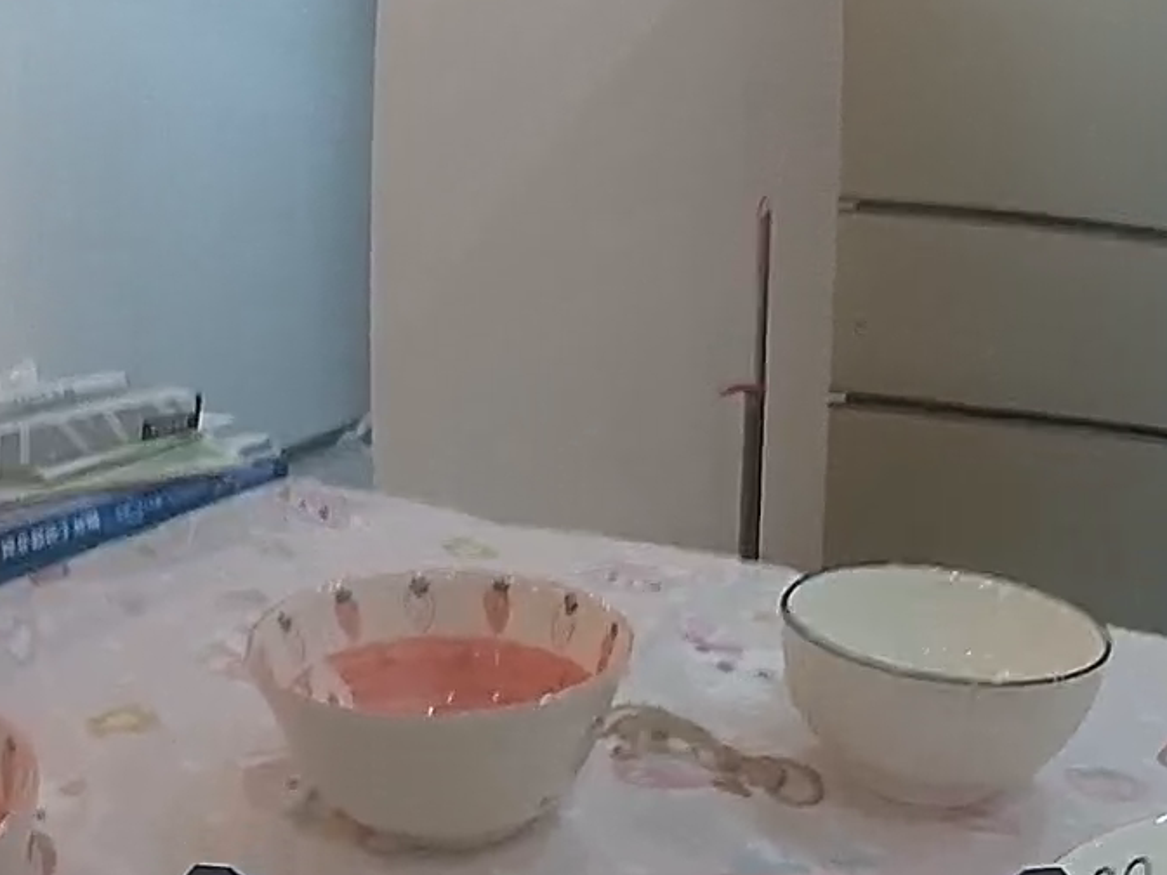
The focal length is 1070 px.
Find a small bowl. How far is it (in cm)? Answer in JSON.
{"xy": [943, 683], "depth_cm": 31.0}
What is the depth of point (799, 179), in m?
1.677
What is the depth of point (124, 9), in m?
2.529
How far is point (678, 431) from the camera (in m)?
1.858
